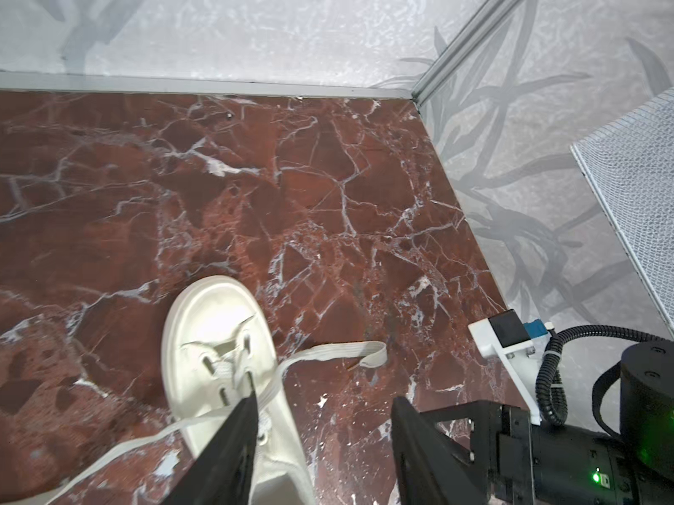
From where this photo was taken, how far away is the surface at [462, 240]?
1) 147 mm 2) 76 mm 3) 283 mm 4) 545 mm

4) 545 mm

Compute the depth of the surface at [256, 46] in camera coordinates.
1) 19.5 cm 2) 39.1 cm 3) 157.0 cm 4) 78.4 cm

2) 39.1 cm

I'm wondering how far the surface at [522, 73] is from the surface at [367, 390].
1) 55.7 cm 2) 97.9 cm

1) 55.7 cm

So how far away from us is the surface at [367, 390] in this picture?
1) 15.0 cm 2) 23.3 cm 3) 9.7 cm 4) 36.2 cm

4) 36.2 cm

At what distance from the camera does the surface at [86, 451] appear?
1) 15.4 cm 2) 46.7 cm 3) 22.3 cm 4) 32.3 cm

3) 22.3 cm

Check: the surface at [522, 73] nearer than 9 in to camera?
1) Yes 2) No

2) No

